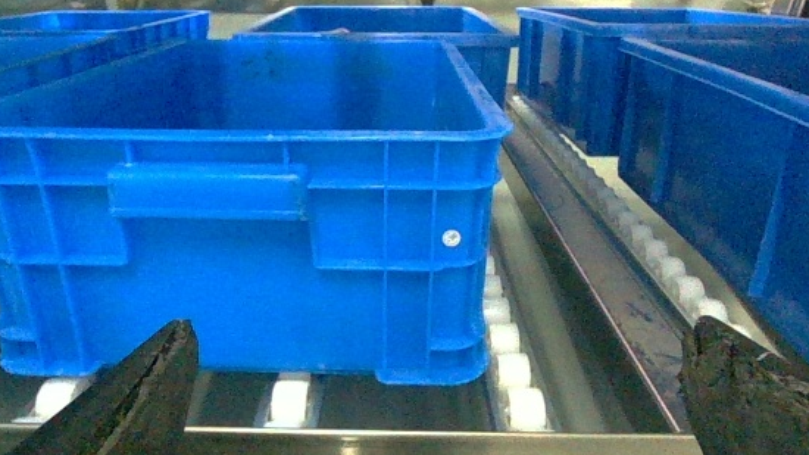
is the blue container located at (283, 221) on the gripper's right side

no

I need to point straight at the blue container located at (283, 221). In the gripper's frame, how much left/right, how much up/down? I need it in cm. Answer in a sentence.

The sideways and vertical offset from the gripper's axis to the blue container located at (283, 221) is 7 cm left and 10 cm down.

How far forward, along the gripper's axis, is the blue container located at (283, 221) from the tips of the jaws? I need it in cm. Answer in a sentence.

In the gripper's forward direction, the gap from the tips to the blue container located at (283, 221) measures 20 cm.

